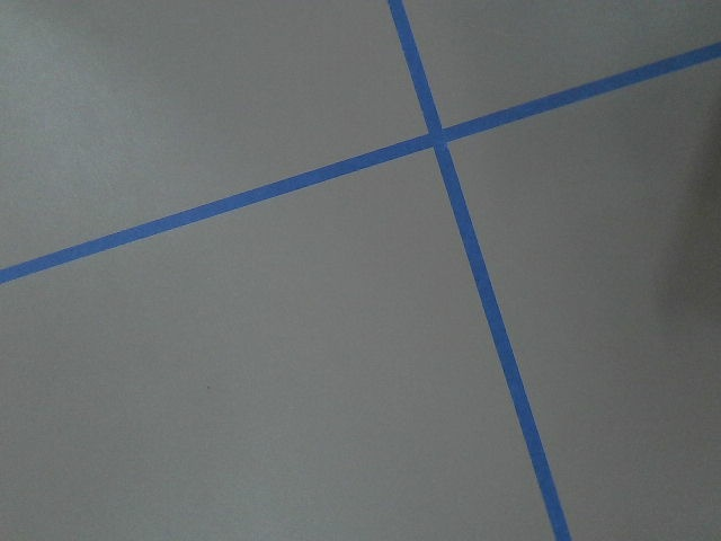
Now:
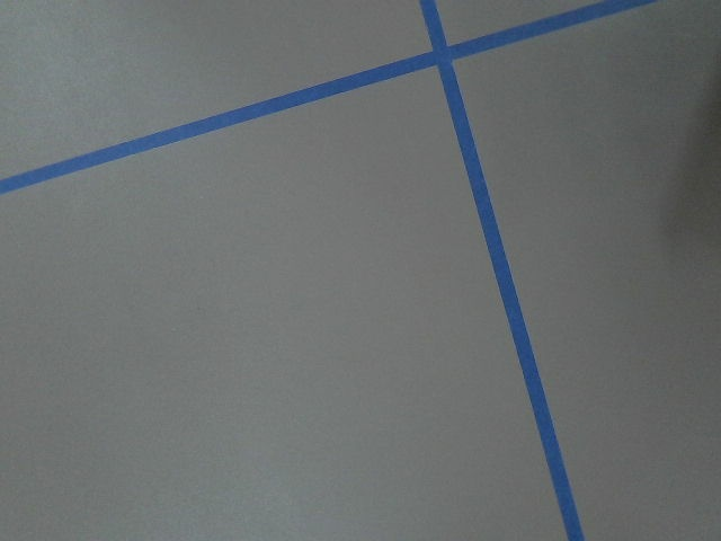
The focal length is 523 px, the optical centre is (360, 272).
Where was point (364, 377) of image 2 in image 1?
[372, 452]
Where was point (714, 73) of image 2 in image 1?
[703, 149]
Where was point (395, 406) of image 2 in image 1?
[403, 480]
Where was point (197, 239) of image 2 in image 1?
[206, 319]
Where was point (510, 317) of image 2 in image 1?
[513, 390]
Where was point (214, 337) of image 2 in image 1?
[224, 415]
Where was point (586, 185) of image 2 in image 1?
[582, 260]
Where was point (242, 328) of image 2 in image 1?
[252, 406]
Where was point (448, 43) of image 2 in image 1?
[443, 126]
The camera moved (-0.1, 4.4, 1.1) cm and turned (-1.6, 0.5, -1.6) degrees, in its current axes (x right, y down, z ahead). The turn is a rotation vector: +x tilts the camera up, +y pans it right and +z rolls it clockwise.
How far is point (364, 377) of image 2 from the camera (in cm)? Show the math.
In image 1: (372, 452)
Lens distortion: small
Corrected for the turn = (372, 452) rotated by (1.6, -0.5, 1.6) degrees = (363, 436)
Shift in y = 436 - 377 = 59 px
Pixels from centre = 436 - 272 = 164 px
Depth = (focal length * move down - pixels from centre * move ahead) / shift = (523 * 4.4 - 164 * 1.1) / 59 = (2301.2 - 180.4) / 59 = 2120.8 / 59 = 35.9 cm
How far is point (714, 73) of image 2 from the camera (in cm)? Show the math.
In image 1: (703, 149)
Lens distortion: small
Corrected for the turn = (703, 149) rotated by (1.6, -0.5, 1.6) degrees = (702, 144)
Shift in y = 144 - 73 = 71 px
Pixels from centre = 144 - 272 = -128 px
Depth = (focal length * move down - pixels from centre * move ahead) / shift = (523 * 4.4 - (-128) * 1.1) / 71 = (2301.2 - (-140.8)) / 71 = 2442 / 71 = 34.4 cm
